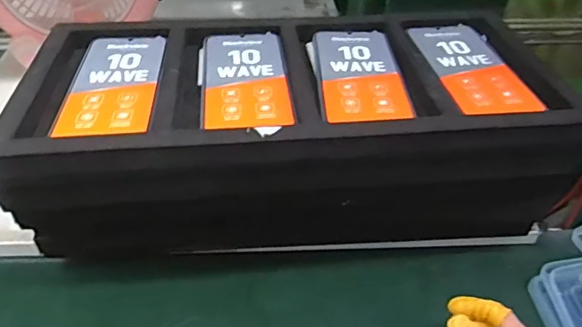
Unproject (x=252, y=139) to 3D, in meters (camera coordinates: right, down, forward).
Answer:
(-0.030, -0.019, 0.384)

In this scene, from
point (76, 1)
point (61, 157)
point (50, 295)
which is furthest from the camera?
point (76, 1)

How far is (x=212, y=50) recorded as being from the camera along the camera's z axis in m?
0.50

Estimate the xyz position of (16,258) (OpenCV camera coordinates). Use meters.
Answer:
(-0.266, 0.091, 0.496)

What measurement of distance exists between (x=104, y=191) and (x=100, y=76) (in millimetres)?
113

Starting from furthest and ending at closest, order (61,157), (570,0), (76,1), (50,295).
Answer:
(570,0) → (76,1) → (50,295) → (61,157)

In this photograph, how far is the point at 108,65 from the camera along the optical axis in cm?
47.7

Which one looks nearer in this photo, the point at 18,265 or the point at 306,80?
the point at 306,80

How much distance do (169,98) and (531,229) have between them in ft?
1.27

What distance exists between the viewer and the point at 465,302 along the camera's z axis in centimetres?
42.9

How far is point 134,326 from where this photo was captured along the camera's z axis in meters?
0.47

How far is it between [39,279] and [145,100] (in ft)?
0.71

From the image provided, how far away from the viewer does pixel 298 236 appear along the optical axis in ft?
1.59

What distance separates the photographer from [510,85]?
46.5 centimetres

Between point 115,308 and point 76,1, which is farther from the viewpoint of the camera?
point 76,1

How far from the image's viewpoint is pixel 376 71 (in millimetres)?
479

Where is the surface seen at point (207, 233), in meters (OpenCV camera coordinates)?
(-0.078, 0.065, 0.477)

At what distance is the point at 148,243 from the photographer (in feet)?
1.60

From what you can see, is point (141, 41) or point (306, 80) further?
point (141, 41)

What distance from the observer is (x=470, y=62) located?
1.621 ft

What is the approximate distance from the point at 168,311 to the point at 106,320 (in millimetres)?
55

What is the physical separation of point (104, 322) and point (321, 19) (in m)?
0.37

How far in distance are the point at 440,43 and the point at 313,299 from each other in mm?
289
